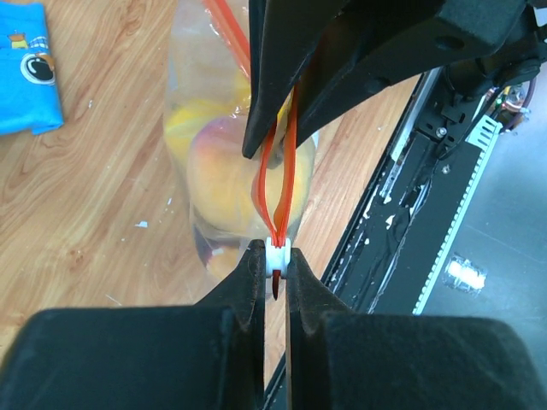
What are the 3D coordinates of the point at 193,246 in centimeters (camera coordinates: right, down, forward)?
(-10.4, 4.7, 40.7)

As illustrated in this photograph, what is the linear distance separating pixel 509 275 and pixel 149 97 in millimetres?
538

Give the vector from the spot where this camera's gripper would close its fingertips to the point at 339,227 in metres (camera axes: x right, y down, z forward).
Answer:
(0.080, 0.007, 0.285)

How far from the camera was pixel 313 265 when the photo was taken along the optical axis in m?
0.43

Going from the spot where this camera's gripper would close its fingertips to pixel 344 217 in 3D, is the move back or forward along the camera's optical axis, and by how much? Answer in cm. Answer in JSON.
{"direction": "forward", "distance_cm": 28.6}

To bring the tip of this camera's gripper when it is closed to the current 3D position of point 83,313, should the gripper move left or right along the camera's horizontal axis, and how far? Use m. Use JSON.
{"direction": "left", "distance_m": 0.019}

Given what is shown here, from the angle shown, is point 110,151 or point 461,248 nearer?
point 110,151

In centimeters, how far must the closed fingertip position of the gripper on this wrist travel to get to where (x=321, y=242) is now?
28.7

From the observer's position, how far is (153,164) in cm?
40.8

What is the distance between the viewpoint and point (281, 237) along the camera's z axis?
0.13m

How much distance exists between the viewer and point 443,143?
1.496 ft

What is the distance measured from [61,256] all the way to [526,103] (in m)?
0.65

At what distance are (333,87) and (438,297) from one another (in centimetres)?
41.2

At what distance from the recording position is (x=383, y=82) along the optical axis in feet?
0.37

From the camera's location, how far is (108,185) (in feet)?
1.31

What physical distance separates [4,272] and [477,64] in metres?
0.61

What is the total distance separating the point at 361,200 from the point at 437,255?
0.420 feet

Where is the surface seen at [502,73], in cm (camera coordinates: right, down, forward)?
(24.8, -14.9, 36.5)

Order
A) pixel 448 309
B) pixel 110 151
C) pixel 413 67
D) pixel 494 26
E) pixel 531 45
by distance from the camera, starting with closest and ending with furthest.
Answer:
1. pixel 494 26
2. pixel 413 67
3. pixel 531 45
4. pixel 110 151
5. pixel 448 309

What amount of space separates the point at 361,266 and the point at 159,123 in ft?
1.03

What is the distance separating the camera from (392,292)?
434mm

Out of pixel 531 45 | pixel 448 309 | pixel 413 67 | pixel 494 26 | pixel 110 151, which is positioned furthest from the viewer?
pixel 448 309

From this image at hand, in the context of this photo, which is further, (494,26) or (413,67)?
(413,67)

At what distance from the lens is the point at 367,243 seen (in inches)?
17.23

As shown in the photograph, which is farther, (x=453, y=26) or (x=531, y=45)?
(x=531, y=45)

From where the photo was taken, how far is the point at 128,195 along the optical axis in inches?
15.81

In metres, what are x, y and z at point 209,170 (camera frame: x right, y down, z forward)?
(-0.041, -0.022, 0.199)
